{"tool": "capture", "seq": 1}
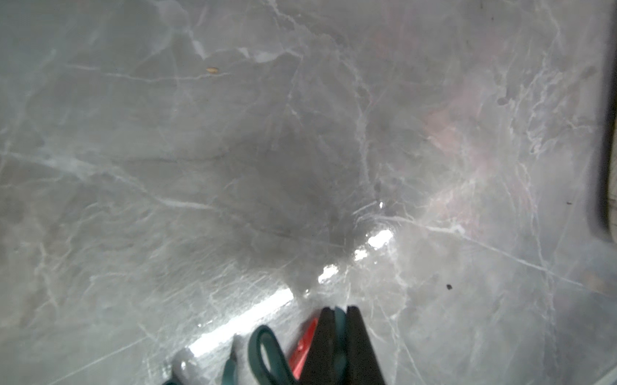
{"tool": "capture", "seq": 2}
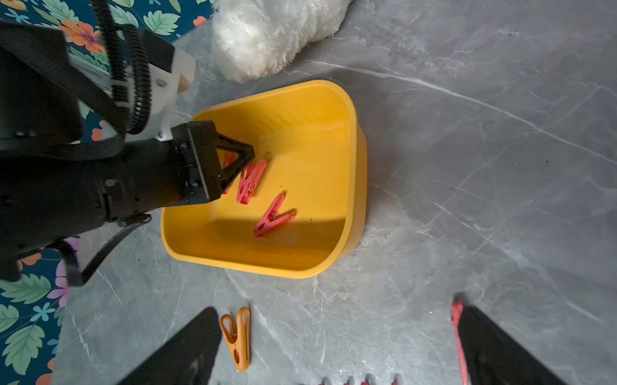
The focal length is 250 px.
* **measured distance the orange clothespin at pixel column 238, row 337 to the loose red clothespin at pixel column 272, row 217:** 5.0 inches
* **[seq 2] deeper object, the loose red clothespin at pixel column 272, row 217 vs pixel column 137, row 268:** pixel column 137, row 268
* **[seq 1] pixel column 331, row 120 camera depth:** 4.8 inches
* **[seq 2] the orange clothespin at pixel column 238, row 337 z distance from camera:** 11.2 inches
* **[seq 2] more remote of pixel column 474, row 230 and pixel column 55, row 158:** pixel column 474, row 230
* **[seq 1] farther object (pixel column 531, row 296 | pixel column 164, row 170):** pixel column 531, row 296
